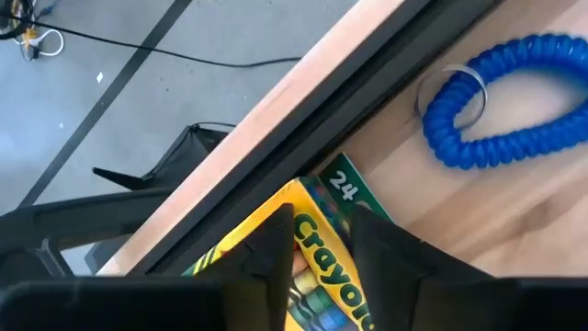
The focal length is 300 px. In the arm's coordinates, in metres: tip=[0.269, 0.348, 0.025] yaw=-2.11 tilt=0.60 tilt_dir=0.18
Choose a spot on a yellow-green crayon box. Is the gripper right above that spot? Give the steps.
Yellow-green crayon box: pixel (324, 268)
Going straight down, the gripper lands at: (324, 220)
Error right in the image ~ 0.001 m
Error up in the image ~ -0.018 m
Image right, in the arm's axes = (cos(yaw), sin(yaw)) = (cos(-2.11), sin(-2.11)) = (-0.513, -0.858)
Image up, in the arm's axes = (-sin(yaw), cos(yaw)) = (0.858, -0.513)
Move = error right * image right + error up * image up = 0.001 * (-0.513, -0.858) + (-0.018) * (0.858, -0.513) = (-0.016, 0.008) m
Target = tip + move = (0.269, 0.348) + (-0.016, 0.008) = (0.253, 0.356) m
Distance to move = sqrt((-0.016)**2 + 0.008**2) = 0.018 m
Lined up (within 0.02 m)? 0.018 < 0.02, so yes
